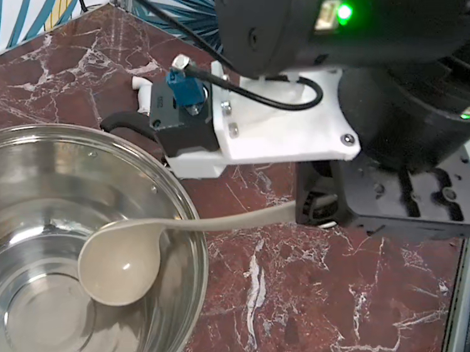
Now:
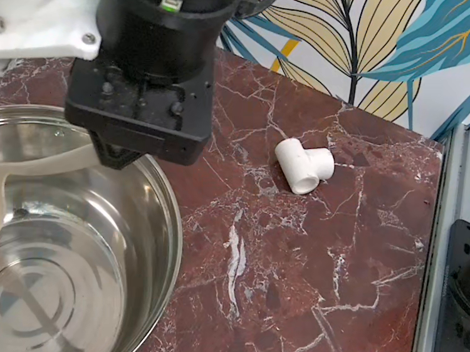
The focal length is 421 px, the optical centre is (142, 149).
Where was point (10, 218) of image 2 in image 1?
[38, 232]
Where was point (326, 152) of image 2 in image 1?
hidden
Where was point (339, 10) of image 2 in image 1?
hidden
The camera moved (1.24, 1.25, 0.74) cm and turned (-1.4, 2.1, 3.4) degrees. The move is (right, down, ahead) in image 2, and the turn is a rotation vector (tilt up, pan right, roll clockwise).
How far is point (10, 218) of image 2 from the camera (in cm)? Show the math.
Match in image 1: (38, 232)
Lens distortion: small, but non-square pixels can throw off triangulation
Depth: about 45.2 cm
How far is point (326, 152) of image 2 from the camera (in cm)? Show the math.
Match in image 1: hidden, so can't triangulate
Depth: about 53.3 cm
